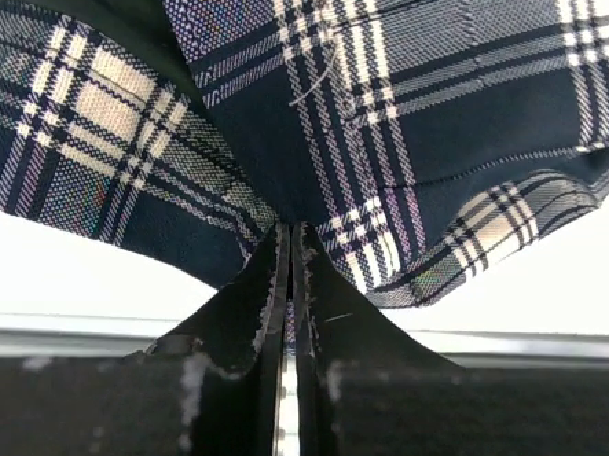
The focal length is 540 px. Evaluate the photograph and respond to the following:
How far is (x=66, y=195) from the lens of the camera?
0.518ft

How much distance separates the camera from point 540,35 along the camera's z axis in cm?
15.5

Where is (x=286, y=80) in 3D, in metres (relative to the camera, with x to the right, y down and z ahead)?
(-0.005, -0.043, 0.152)

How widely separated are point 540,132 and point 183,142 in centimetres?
10.9

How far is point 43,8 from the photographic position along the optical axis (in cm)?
14.8

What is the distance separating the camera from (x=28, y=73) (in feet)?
0.48

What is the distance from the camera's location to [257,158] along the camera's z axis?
0.16 metres

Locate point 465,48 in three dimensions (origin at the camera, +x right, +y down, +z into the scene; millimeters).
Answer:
(47, -53, 156)

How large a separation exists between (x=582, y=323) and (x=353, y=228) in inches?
6.90

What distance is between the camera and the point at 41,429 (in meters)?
0.03

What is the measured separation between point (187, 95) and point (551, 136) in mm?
112

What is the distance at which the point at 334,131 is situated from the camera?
0.512 feet

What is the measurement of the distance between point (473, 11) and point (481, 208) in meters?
0.07

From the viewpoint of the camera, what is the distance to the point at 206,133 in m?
0.16
